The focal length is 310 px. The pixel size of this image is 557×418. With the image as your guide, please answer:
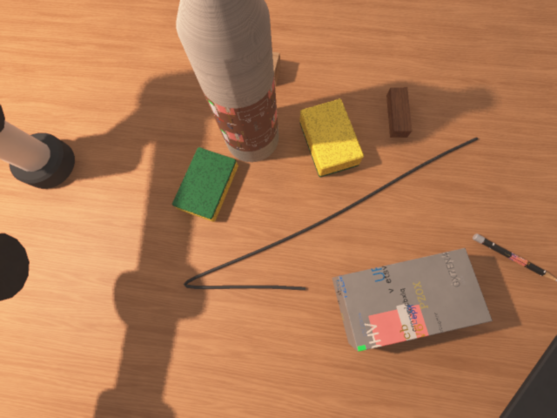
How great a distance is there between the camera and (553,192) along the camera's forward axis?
1.546ft

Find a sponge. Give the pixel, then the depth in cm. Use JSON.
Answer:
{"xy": [205, 184], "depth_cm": 46.9}

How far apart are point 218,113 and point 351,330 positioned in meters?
0.314

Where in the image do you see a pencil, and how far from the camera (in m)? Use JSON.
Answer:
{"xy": [513, 256], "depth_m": 0.440}

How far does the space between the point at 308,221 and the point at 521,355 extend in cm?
33.9

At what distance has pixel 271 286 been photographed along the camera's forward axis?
0.447 meters

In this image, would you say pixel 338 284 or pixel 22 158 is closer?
pixel 338 284

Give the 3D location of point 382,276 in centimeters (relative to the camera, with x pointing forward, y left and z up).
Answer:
(38.9, -13.1, -8.5)

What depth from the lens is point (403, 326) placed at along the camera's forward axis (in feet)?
1.225

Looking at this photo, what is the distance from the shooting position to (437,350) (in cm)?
42.2

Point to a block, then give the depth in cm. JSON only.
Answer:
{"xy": [399, 112], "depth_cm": 49.1}

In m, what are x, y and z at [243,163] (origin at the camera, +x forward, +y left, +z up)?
(0.502, 0.057, 0.074)

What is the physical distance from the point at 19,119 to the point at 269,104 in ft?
1.535

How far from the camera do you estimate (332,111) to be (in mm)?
478

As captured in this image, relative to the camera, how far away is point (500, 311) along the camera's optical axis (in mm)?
432

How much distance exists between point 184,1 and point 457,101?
458 mm

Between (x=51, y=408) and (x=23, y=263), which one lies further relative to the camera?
(x=51, y=408)

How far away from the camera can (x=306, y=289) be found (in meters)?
0.449

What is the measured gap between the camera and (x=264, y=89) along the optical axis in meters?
0.344

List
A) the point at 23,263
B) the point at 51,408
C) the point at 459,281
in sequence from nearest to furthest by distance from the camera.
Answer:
the point at 23,263 < the point at 459,281 < the point at 51,408
